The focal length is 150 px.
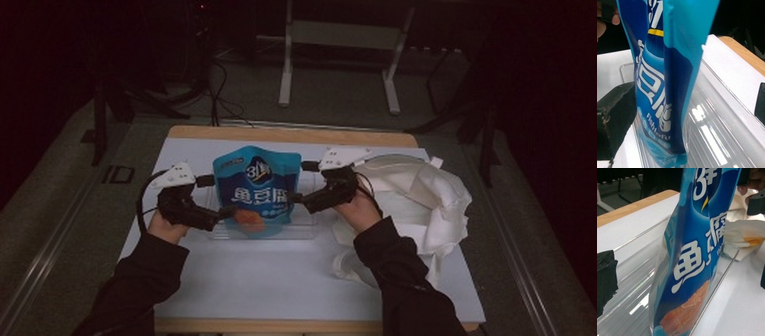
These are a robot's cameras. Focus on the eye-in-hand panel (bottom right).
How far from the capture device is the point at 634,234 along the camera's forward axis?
0.388 metres

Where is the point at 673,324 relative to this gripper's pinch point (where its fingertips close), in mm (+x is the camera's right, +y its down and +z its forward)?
(-12, 65, 37)

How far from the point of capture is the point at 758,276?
0.342 metres

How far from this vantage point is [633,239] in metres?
0.374

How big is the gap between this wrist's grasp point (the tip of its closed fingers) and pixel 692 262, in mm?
20

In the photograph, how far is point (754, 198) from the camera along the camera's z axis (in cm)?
15.6

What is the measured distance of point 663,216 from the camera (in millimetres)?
476

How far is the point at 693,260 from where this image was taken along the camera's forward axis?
133 millimetres

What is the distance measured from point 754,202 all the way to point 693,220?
0.082m

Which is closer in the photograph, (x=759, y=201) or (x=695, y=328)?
(x=759, y=201)

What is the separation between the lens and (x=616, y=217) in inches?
18.39

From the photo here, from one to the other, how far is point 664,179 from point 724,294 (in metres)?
1.492

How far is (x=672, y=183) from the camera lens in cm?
160.4

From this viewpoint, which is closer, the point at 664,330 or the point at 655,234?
the point at 664,330

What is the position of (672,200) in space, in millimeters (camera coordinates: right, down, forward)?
(-31, -196, 577)

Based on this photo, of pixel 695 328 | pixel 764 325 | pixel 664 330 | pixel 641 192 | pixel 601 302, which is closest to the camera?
pixel 601 302

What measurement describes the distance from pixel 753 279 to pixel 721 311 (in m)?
0.118

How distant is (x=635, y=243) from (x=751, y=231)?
270 millimetres

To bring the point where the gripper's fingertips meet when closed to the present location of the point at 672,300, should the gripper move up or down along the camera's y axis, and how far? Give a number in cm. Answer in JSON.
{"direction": "down", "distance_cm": 3.6}

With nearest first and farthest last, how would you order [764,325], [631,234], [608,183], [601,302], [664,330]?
[601,302] < [664,330] < [764,325] < [631,234] < [608,183]

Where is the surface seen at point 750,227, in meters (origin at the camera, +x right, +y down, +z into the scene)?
(0.152, -0.053, 0.339)

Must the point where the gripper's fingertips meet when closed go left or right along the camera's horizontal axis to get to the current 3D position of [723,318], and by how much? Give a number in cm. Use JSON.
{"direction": "right", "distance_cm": 6.6}

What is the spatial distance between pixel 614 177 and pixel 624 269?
2.404 meters

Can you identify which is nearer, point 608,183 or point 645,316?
point 645,316

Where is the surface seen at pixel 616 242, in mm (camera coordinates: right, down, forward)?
(-153, -22, 355)

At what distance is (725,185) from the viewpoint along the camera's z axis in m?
0.135
